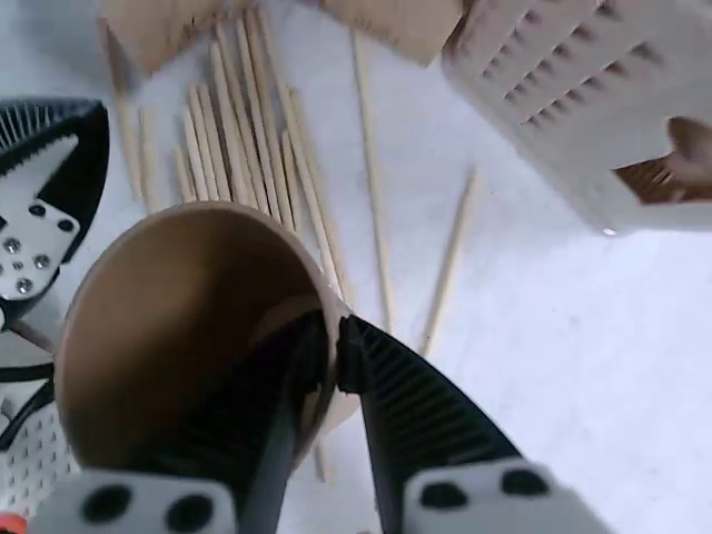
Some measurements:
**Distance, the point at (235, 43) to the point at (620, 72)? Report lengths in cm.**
My estimate is 19.2 cm.

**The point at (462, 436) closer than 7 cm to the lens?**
no

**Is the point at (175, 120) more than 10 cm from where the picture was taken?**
yes

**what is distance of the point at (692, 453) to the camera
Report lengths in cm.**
27.9 cm, roughly.

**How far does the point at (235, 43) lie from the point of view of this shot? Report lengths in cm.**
The point at (235, 43) sits about 27.4 cm away.

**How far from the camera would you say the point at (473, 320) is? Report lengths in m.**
That's 0.280 m.

